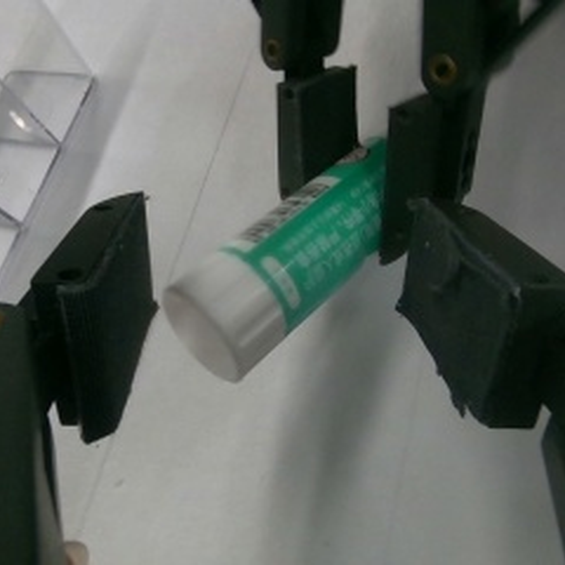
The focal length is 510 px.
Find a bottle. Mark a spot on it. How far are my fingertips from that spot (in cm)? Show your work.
Where the fingertips would meet: pixel (267, 260), depth ~ 10.8 cm
Bottle: pixel (236, 304), depth ~ 10.4 cm
Forward = object depth - fingertip depth = 10.4 - 10.8 = -0.4 cm
Right of the fingertips ~ -0.6 cm
Down from the fingertips ~ 0.9 cm
Straight-line distance = sqrt(forward**2 + right**2 + down**2) = sqrt((-0.4)**2 + (-0.6)**2 + 0.9**2) = 1.2 cm
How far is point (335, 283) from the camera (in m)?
0.121
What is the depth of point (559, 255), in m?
0.156
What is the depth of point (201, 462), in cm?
16.1
